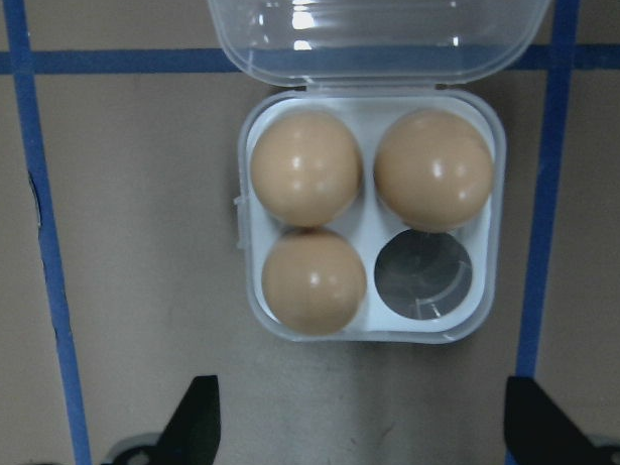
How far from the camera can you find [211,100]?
0.210m

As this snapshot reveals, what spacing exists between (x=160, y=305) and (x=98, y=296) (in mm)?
32

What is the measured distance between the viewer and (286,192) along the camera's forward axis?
163 millimetres

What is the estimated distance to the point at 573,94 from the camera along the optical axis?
19.9 centimetres

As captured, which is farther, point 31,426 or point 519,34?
point 31,426

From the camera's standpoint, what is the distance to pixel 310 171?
0.161m

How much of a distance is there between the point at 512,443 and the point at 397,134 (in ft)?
0.344

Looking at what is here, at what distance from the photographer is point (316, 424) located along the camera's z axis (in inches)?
9.69

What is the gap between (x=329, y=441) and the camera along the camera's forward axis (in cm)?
24.8

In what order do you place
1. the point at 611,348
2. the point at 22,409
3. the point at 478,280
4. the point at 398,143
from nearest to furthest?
1. the point at 398,143
2. the point at 478,280
3. the point at 611,348
4. the point at 22,409

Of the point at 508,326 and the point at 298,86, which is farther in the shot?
the point at 508,326

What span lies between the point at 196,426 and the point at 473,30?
18.1 cm

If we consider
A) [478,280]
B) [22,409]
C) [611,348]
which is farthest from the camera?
[22,409]

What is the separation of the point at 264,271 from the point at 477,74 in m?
0.121

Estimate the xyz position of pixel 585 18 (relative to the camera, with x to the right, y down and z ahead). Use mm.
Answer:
(114, -89, 192)

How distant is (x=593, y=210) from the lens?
0.689 feet

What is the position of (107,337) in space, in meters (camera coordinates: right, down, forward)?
(-0.105, 0.054, 0.242)

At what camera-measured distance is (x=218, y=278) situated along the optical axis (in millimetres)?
230

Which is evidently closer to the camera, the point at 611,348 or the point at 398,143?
the point at 398,143

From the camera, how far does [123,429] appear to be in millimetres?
255

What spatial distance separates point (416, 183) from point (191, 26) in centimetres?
12.3

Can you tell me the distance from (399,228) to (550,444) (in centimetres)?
10.0

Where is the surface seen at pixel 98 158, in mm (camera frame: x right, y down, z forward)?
(-99, -35, 220)
